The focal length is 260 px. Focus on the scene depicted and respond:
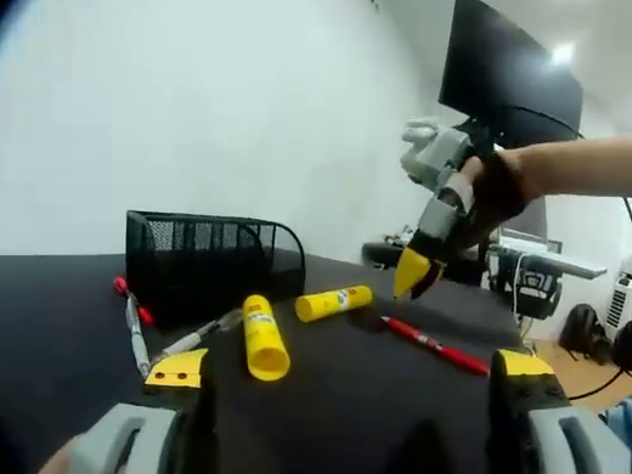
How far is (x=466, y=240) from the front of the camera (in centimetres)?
24.6

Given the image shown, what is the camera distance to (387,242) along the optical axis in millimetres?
1464

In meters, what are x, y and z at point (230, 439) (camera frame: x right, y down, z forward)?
(-0.049, 0.103, 0.097)

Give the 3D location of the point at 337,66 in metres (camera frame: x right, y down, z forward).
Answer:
(0.070, -0.755, 0.959)

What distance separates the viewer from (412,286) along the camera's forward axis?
0.235 metres

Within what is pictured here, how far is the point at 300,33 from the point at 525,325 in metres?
2.329

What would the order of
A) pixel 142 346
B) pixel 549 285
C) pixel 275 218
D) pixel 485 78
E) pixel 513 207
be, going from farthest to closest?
pixel 549 285 → pixel 275 218 → pixel 485 78 → pixel 513 207 → pixel 142 346

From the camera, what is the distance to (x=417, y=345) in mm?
229

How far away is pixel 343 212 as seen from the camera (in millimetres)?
1164

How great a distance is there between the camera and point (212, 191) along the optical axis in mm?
651

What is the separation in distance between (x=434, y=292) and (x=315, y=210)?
0.642 m

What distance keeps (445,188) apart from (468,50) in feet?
1.671

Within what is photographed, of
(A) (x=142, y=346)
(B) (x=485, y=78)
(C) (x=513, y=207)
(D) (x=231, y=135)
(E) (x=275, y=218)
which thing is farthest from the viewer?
(E) (x=275, y=218)

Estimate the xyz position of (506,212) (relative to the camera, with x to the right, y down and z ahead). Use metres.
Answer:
(0.199, -0.028, 0.218)

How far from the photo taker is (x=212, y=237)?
1.138 ft

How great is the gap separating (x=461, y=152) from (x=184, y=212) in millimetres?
599

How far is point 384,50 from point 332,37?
0.552 meters

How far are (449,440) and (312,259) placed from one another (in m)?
0.604

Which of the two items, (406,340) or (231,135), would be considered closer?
(406,340)

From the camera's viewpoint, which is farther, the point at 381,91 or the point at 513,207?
the point at 381,91

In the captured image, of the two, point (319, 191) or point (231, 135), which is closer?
point (231, 135)

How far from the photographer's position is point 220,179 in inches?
26.25

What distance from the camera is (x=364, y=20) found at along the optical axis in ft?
3.421
